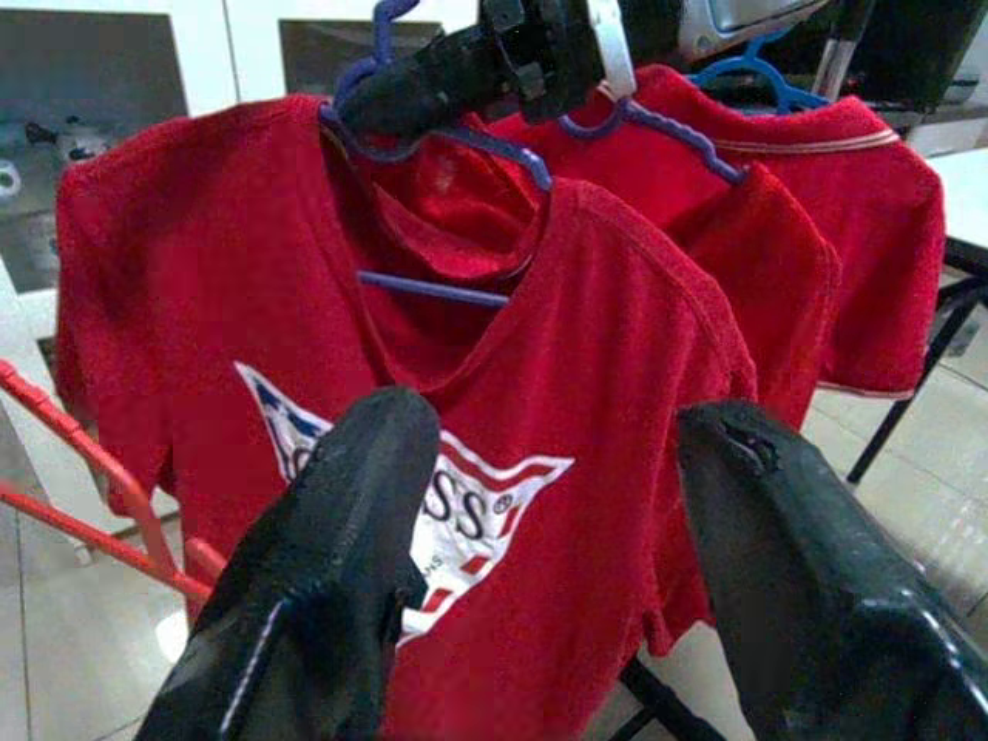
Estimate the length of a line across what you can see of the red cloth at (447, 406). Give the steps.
Real span ≈ 41.2 cm
Edge pixels: (159, 126), (680, 632)
Span in pixels = √((680 - 159)² + (632 - 126)²) = 726 px
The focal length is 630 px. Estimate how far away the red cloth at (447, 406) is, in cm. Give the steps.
Depth = focal length × real span / span in pixels = 630 × 41.2 / 726 = 35.8 cm
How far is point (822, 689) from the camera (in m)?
0.06
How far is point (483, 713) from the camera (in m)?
0.48
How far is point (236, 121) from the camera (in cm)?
27.8
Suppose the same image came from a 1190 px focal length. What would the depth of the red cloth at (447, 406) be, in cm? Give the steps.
Depth = focal length × real span / span in pixels = 1190 × 41.2 / 726 = 67.5 cm
